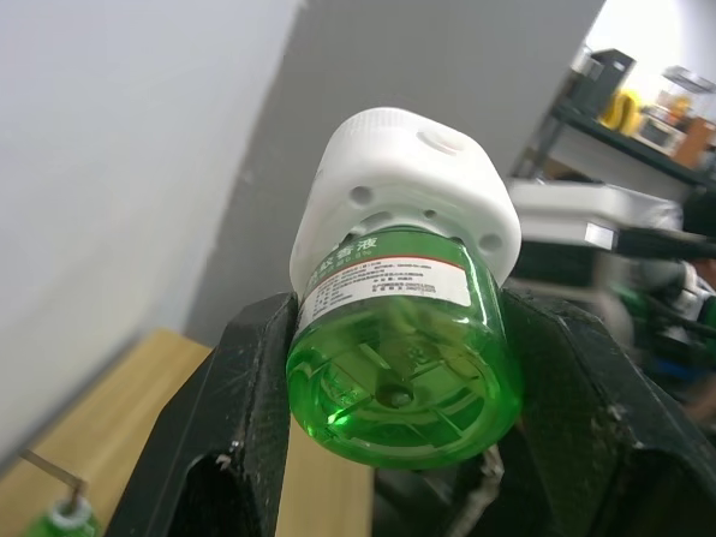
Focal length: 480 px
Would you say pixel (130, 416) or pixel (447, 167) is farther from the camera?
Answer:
Pixel (130, 416).
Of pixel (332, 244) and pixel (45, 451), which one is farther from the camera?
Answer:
Pixel (45, 451).
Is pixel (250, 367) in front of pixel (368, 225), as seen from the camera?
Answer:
Yes.
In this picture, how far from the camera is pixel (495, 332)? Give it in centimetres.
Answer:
8.0 cm.
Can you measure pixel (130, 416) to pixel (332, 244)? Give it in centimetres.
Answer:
43.0 cm.
